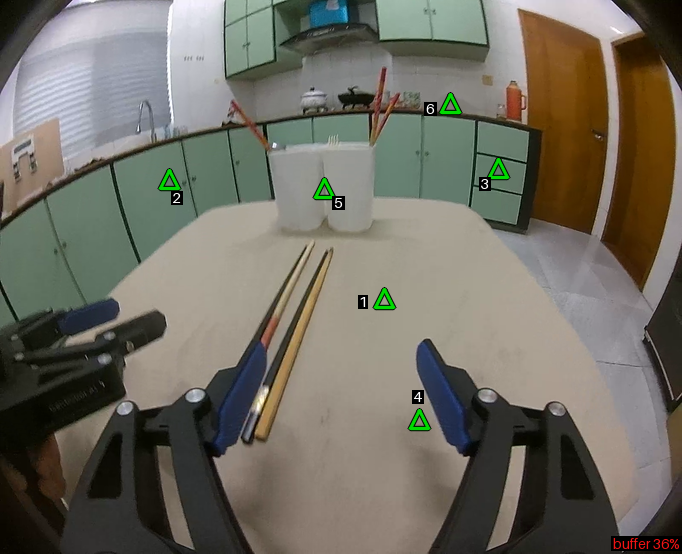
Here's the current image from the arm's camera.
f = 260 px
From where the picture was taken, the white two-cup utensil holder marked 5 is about 0.4 m away.
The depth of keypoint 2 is 1.2 m.
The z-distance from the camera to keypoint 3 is 1.4 m.
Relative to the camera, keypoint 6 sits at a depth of 1.7 m.
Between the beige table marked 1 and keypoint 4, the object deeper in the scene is the beige table marked 1.
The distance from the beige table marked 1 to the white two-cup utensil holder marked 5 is 0.2 m.
